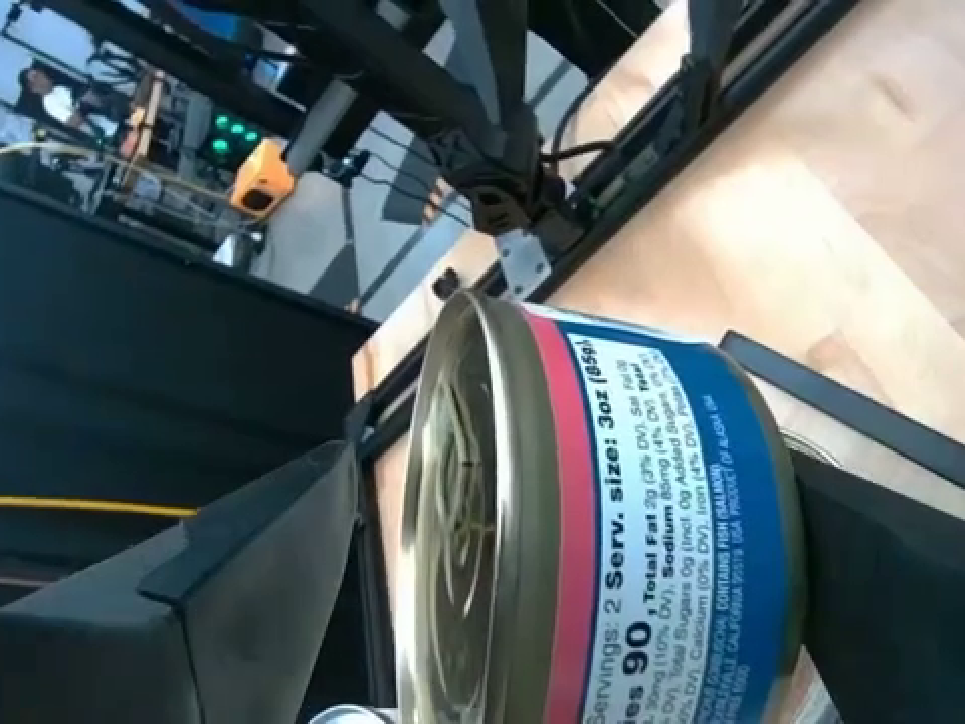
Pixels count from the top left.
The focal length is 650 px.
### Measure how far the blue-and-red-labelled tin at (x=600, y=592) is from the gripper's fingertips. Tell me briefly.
Approximately 3 cm.

